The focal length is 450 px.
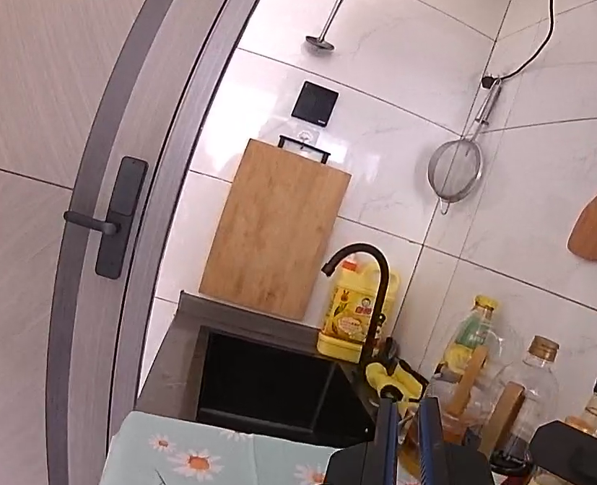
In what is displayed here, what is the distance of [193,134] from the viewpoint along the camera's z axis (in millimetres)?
1003

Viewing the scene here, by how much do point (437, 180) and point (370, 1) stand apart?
0.491 m

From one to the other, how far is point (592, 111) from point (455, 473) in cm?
73.6

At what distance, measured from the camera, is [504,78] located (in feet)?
3.005

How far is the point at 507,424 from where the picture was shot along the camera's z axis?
1.426 feet

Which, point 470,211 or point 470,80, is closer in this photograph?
point 470,211

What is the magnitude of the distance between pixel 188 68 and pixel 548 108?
0.792 metres

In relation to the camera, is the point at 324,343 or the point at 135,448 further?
the point at 324,343

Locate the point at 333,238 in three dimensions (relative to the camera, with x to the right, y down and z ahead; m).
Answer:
(0.084, -0.009, 1.067)

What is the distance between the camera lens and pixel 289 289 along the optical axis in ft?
3.427

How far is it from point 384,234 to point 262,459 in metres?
0.687

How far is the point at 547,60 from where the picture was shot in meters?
0.772

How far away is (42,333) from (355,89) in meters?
0.988

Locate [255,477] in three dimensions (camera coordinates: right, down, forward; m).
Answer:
(-0.062, 0.270, 0.473)

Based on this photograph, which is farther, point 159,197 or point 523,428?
point 159,197

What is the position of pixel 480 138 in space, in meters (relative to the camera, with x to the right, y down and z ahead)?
(0.410, -0.254, 0.962)

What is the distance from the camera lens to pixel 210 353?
0.948 metres

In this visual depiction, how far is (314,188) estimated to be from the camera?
1.024 meters

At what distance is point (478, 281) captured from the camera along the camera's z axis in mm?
795

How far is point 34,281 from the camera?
3.284ft

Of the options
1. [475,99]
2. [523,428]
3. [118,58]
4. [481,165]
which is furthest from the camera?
[475,99]

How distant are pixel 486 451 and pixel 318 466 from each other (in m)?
0.221

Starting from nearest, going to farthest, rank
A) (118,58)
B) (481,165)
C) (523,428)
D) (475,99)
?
1. (523,428)
2. (481,165)
3. (118,58)
4. (475,99)
